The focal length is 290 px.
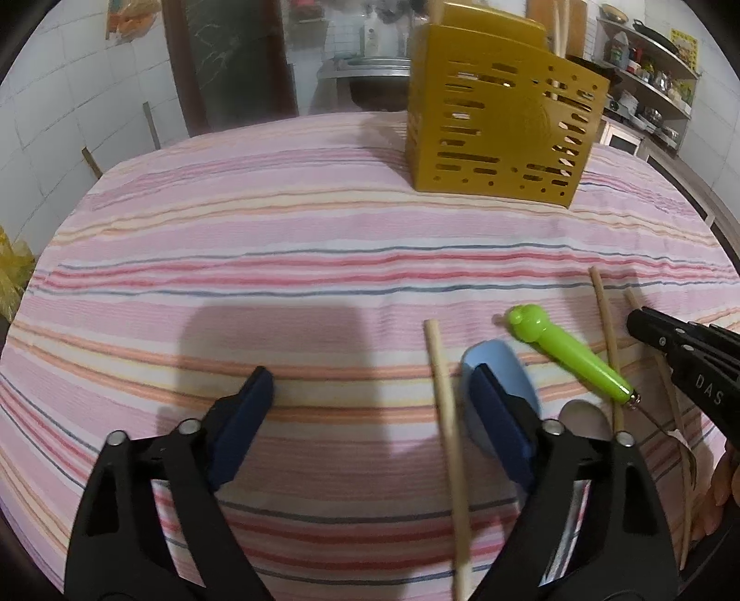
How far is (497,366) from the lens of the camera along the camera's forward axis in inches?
4.50

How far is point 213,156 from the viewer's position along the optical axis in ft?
0.85

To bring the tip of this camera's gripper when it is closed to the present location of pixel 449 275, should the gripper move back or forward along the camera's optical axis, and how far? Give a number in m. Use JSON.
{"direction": "forward", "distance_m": 0.023}

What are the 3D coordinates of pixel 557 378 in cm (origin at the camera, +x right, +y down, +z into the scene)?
(9.1, 4.1, 11.3)

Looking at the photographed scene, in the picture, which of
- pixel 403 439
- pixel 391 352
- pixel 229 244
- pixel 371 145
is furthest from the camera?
pixel 371 145

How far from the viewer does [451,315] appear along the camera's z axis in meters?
0.14

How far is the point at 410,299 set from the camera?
0.14 m

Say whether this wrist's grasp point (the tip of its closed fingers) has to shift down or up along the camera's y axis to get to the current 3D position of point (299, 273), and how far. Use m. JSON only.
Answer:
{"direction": "up", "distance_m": 0.046}

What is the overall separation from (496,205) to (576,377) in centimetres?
13.9

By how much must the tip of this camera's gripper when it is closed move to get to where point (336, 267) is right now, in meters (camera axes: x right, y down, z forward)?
(-0.018, -0.049, 0.027)

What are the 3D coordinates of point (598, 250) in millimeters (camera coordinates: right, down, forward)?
(177, -34, 167)

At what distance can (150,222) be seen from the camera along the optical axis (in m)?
0.19

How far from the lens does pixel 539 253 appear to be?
0.16 meters

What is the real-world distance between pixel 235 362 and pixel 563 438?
0.14m

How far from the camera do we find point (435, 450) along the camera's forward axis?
0.325 feet

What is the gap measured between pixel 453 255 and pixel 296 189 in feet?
0.43

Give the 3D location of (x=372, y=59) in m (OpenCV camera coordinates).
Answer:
(0.011, -0.971, 0.889)

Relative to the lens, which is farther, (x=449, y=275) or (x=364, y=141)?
(x=364, y=141)

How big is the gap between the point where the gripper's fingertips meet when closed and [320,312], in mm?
37

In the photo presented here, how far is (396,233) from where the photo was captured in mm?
175

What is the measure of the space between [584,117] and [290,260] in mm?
244

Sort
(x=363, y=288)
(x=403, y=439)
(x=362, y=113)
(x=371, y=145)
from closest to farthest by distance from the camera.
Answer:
(x=403, y=439) < (x=363, y=288) < (x=371, y=145) < (x=362, y=113)

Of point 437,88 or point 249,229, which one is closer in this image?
point 437,88

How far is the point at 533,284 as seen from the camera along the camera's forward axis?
0.486ft

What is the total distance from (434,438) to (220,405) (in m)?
0.08

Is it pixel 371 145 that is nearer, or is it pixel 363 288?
pixel 363 288

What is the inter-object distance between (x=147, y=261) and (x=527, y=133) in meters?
0.30
